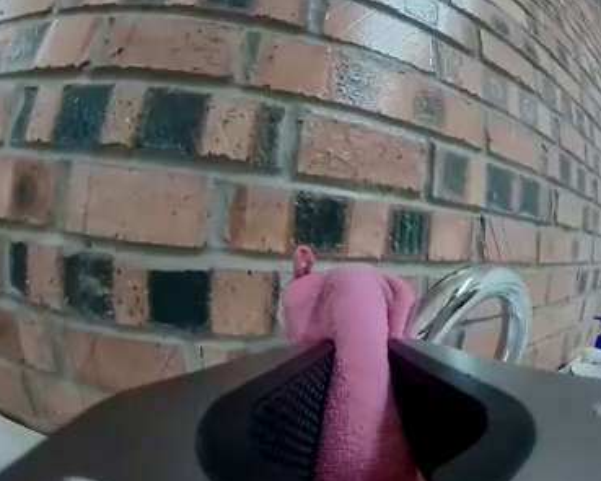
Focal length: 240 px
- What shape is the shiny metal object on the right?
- Curved, like a hook or arch
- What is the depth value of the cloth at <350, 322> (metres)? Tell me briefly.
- From where the picture was taken, the cloth at <350, 322> is about 0.100 metres away.
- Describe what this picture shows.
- A gripper holds a pink cloth in front of a brick wall, with a curved, shiny metal fixture beside it.
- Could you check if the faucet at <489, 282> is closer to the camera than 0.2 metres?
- yes
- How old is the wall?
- The photo can't tell us how old the wall is.
